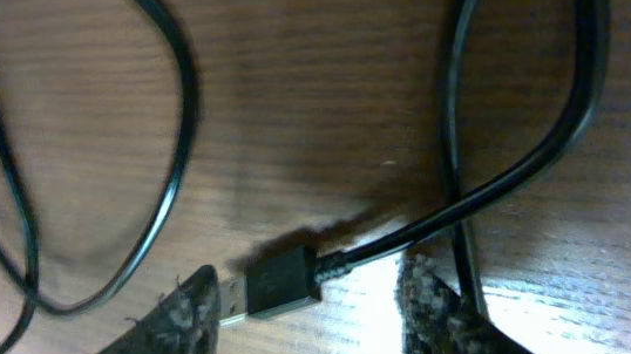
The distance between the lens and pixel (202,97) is 101 millimeters.
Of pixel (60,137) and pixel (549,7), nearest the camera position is pixel (549,7).
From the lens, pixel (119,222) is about 130 millimeters away.
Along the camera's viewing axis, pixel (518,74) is 76 millimeters out.
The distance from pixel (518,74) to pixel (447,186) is 27 millimeters.
